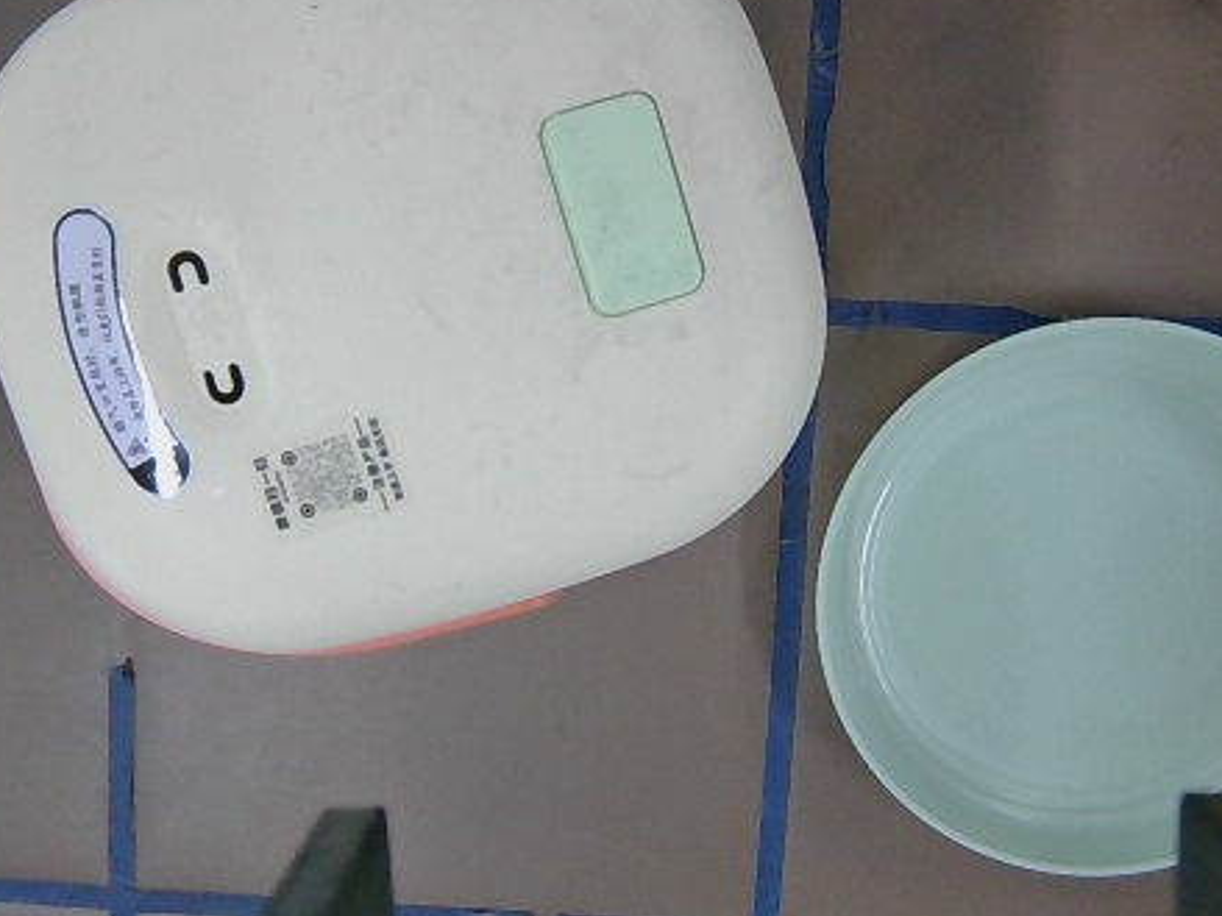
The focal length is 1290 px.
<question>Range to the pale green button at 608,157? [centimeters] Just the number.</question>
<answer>27.4</answer>
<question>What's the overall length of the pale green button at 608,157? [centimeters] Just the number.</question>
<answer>4.4</answer>
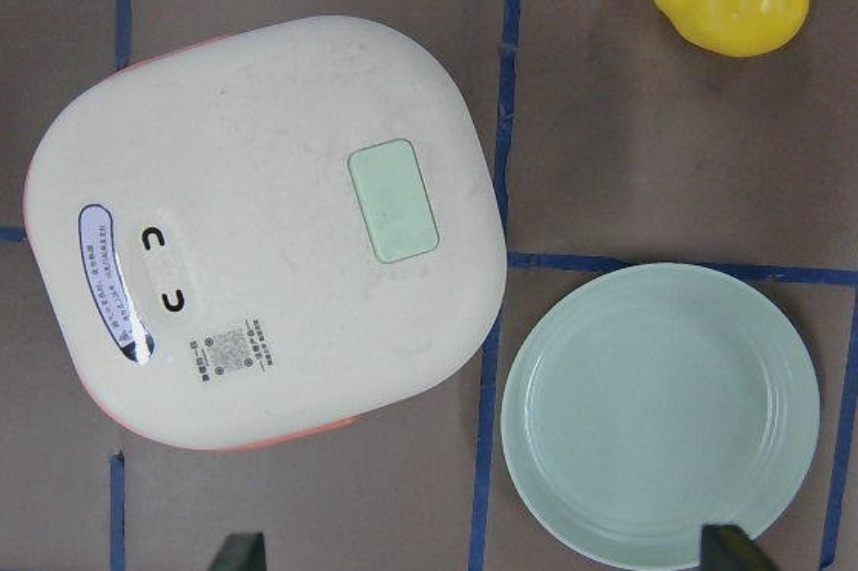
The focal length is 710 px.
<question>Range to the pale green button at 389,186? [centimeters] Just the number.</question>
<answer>27.3</answer>
